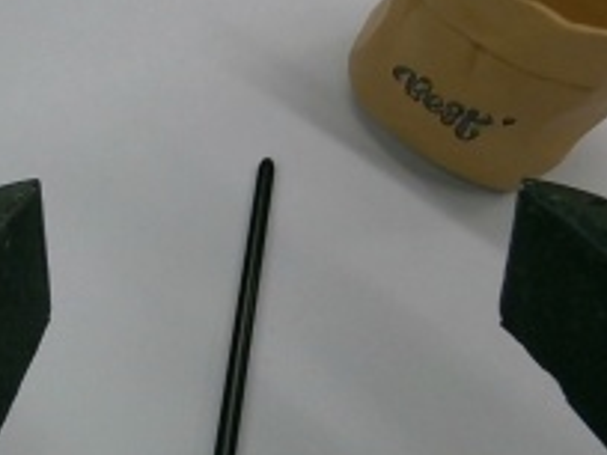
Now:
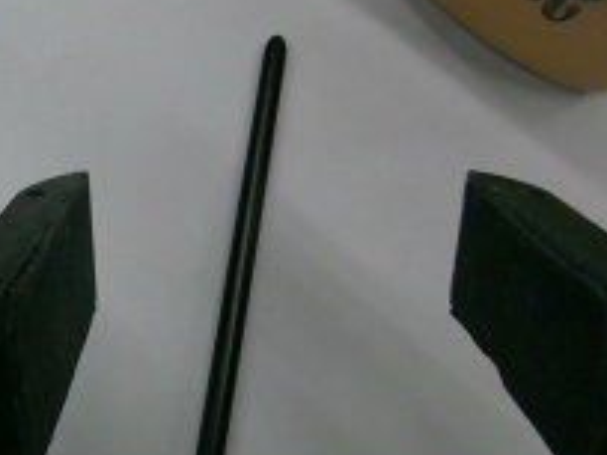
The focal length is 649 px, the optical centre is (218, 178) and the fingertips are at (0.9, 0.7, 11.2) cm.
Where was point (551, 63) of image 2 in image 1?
[473, 171]
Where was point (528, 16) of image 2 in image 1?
[447, 137]
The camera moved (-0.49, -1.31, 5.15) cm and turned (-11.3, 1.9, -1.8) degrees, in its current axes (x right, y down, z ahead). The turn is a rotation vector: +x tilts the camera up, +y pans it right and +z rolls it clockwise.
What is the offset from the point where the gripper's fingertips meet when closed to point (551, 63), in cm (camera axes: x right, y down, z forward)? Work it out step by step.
Match in image 1: (473, 171)
Lens distortion: small
Without the rotation = (473, 171) rotated by (11.3, -1.9, 1.8) degrees = (455, 50)
Shift in x = 455 - 551 = -96 px
Pixels from centre = 455 - 218 = 237 px
Depth = (focal length * move right - pixels from centre * move ahead) / shift = (649 * (-0.49) - 237 * 5.15) / (-96) = (-318.01 - 1220.55) / (-96) = -1538.56 / (-96) = 16.0 cm
Right of the camera = (x - centre x) * depth / focal length = (551 - 218) * 16.0 / 649 = 8.2 cm
Down from the camera = (y - centre y) * depth / focal length = (63 - 178) * 16.0 / 649 = -2.8 cm
From the fingertips = (right, down, depth) - fingertips = (8.2, -2.8, 16.0) - (0.9, 0.7, 11.2) = (7.3, -3.5, 4.8) cm
If I closed now, would that point be between the fingertips? no
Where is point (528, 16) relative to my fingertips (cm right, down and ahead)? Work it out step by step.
Match in image 1: (447, 137)
Lens distortion: small
Without the rotation = (447, 137) rotated by (11.3, -1.9, 1.8) degrees = (433, 14)
Shift in x = 433 - 528 = -95 px
Pixels from centre = 433 - 218 = 215 px
Depth = (focal length * move right - pixels from centre * move ahead) / shift = (649 * (-0.49) - 215 * 5.15) / (-95) = (-318.01 - 1107.25) / (-95) = -1425.26 / (-95) = 15.0 cm
Right of the camera = (x - centre x) * depth / focal length = (528 - 218) * 15.0 / 649 = 7.2 cm
Down from the camera = (y - centre y) * depth / focal length = (16 - 178) * 15.0 / 649 = -3.7 cm
From the fingertips = (right, down, depth) - fingertips = (7.2, -3.7, 15.0) - (0.9, 0.7, 11.2) = (6.3, -4.4, 3.8) cm
If I closed now, would that point be between the fingertips? no
